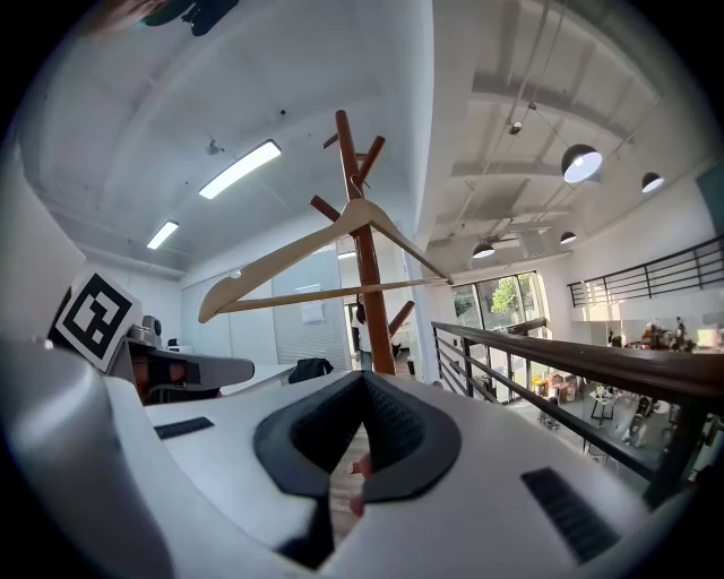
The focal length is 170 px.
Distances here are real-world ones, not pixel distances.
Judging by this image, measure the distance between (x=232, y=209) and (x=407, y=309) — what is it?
3999 mm

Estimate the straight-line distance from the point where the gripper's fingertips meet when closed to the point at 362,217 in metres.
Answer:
0.244

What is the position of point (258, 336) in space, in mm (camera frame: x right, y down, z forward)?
(-1725, 783, 2492)

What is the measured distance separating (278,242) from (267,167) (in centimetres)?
127.7

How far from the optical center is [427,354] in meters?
1.957

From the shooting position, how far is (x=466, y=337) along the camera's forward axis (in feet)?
3.879

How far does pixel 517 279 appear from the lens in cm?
474.6

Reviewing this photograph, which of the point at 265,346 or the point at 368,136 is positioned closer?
the point at 368,136

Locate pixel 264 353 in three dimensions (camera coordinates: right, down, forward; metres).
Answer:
(-1.605, 1.044, 2.433)

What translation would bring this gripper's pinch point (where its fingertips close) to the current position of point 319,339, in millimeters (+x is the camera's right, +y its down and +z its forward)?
(-609, 659, 2177)

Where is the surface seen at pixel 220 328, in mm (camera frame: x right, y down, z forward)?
(-2784, 773, 2696)

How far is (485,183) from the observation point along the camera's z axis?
2834mm

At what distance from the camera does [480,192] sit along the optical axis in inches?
122.74

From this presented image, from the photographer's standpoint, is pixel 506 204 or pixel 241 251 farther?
pixel 506 204

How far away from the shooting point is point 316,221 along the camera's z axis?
262.5 cm

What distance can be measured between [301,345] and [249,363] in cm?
242.1

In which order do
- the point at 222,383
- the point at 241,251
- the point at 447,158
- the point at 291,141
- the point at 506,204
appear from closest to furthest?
the point at 222,383
the point at 447,158
the point at 291,141
the point at 241,251
the point at 506,204

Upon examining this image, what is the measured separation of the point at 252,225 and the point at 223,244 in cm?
91.5

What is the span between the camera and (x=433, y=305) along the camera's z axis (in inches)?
198.49

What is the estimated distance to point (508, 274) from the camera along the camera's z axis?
15.094ft

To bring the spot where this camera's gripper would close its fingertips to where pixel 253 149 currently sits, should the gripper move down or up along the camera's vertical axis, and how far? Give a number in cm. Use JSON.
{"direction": "up", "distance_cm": 145.5}

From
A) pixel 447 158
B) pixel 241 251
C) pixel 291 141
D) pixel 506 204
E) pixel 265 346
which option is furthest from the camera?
pixel 506 204

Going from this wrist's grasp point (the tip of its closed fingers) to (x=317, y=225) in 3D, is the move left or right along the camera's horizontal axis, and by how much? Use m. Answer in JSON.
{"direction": "left", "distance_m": 0.741}

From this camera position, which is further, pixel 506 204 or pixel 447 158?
pixel 506 204

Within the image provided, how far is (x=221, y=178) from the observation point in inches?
56.29

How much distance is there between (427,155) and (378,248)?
13.507ft

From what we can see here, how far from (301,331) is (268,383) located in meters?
0.967
